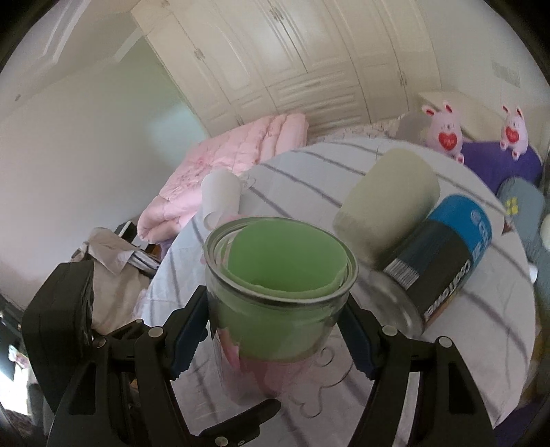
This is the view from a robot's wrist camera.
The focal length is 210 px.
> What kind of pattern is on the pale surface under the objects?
It has a grey, leaf-like pattern of sprigs and curving stems.
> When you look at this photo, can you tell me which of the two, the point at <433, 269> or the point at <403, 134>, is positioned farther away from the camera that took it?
the point at <403, 134>
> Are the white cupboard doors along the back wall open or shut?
They are shut.
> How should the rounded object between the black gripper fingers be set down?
Lower it gently onto a clear, flat spot and open the fingers only once it is steady.
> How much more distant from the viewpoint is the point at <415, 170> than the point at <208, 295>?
around 61 mm
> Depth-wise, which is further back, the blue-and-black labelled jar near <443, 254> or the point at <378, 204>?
the point at <378, 204>
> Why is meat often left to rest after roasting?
So it keeps more of its juices.
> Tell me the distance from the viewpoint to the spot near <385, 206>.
around 156 mm
